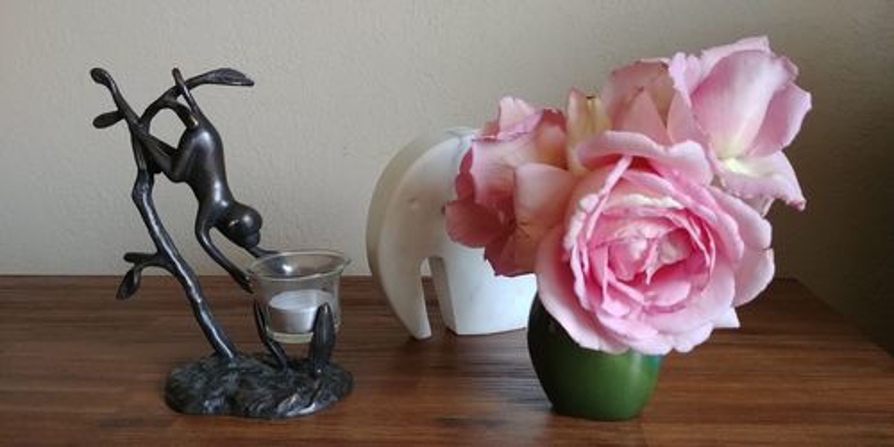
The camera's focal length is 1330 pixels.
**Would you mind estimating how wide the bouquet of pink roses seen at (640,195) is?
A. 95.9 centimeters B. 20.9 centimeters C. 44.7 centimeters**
B

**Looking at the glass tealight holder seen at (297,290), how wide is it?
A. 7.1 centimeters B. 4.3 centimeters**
A

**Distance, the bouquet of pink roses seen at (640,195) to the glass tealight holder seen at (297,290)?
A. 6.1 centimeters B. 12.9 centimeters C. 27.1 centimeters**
C

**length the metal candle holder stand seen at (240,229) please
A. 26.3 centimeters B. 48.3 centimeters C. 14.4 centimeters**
A

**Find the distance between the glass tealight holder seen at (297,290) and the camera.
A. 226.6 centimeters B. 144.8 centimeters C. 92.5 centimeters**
C

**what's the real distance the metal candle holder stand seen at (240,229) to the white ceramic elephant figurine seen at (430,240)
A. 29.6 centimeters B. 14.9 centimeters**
B

